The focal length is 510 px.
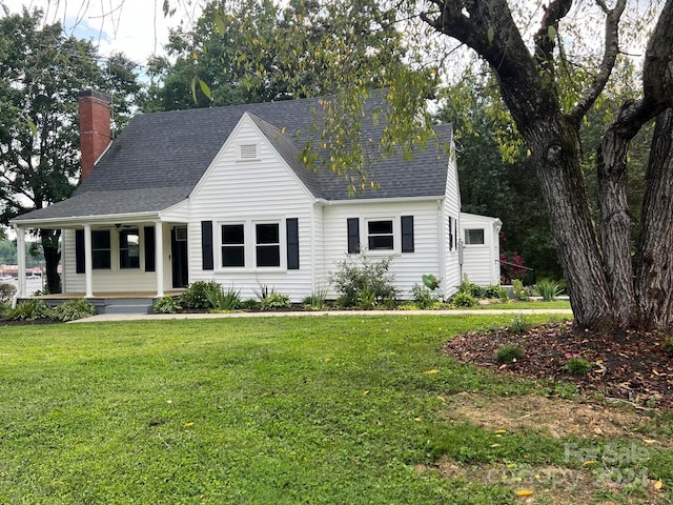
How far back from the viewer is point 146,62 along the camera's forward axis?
15.9 feet

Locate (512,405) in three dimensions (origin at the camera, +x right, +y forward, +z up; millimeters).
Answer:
(1607, 4688, -1396)

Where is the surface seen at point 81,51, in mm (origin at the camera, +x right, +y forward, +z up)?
(-1541, 3104, 1217)

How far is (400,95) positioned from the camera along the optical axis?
6961mm

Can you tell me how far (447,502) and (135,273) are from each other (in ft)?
53.0

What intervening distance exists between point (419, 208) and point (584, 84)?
6.63 metres

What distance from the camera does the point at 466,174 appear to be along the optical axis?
2645 cm

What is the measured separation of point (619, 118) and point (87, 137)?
18590mm

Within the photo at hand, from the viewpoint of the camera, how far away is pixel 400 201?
1501 centimetres

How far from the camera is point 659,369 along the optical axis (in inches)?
206

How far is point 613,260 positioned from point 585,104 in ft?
6.89

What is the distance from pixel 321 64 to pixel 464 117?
272cm

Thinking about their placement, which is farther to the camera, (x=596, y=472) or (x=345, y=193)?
(x=345, y=193)

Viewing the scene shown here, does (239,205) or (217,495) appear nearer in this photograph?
(217,495)

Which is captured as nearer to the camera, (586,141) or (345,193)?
(345,193)

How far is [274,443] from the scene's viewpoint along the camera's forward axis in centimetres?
405

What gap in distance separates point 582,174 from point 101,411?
20.1ft

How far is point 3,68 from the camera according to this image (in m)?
20.2

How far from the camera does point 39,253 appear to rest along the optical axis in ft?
82.0

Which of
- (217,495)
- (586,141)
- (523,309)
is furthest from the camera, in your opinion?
(586,141)

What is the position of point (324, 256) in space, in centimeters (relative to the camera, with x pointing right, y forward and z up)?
(-37, 1579, -11)

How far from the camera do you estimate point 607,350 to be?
18.8ft

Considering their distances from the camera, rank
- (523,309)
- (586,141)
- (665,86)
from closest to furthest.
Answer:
(665,86) < (523,309) < (586,141)
